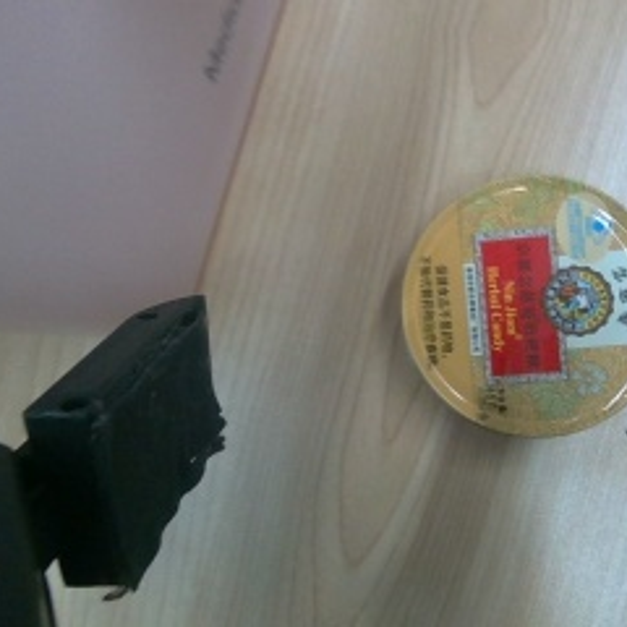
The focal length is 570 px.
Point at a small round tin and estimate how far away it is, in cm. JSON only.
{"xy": [531, 304], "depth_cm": 14.9}
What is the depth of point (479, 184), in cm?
17.7
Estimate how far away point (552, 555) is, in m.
0.16
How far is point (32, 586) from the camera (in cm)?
4.8
